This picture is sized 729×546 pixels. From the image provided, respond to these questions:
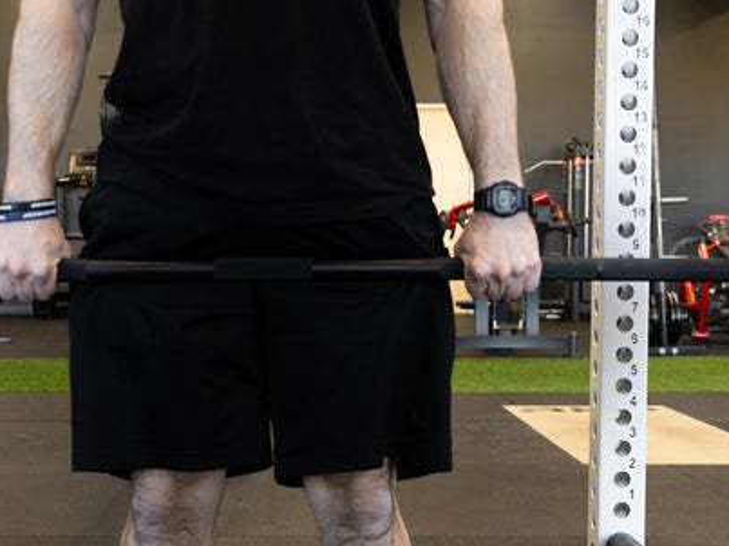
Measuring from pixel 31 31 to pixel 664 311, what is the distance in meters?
5.78

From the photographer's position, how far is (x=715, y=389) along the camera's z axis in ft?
18.9

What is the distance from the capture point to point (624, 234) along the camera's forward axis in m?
1.64

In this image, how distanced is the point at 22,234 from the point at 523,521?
2137mm

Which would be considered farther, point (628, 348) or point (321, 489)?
point (628, 348)

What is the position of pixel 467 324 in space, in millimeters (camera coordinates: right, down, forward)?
(864, 447, 9396)

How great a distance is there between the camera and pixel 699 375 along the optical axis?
249 inches

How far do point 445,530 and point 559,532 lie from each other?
1.01 feet

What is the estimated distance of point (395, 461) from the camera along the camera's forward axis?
1398 mm

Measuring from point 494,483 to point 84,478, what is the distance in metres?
1.37

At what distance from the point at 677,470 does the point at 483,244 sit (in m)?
2.68

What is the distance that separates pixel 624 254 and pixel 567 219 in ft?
20.3

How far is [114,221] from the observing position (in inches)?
53.0

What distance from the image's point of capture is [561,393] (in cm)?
555

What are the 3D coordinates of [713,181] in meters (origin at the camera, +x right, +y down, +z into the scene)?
(3.28, -0.85, 10.66)

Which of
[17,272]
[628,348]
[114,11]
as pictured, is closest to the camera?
[17,272]

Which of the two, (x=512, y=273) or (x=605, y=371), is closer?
(x=512, y=273)

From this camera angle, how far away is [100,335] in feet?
4.28

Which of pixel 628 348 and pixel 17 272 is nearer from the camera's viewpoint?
pixel 17 272

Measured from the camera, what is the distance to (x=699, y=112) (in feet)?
34.9

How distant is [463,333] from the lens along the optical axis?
8431mm

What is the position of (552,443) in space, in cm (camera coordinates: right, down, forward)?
(71, 65, 421)

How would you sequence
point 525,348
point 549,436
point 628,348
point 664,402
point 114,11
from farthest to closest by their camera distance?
point 114,11, point 525,348, point 664,402, point 549,436, point 628,348
